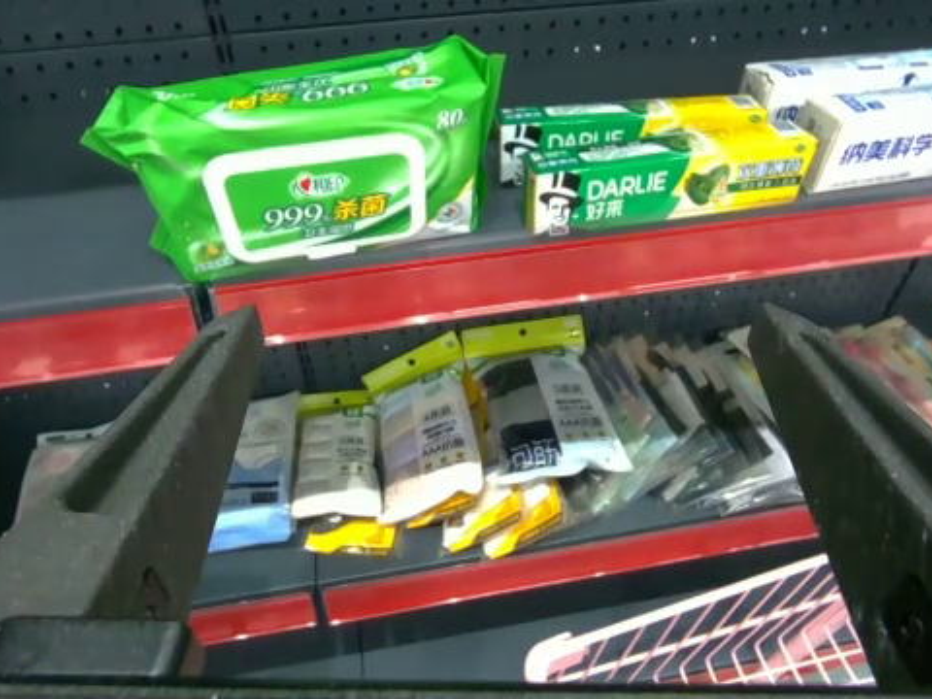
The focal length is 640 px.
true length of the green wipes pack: 0.189 m
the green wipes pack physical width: 0.109 m
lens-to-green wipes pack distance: 0.345 m
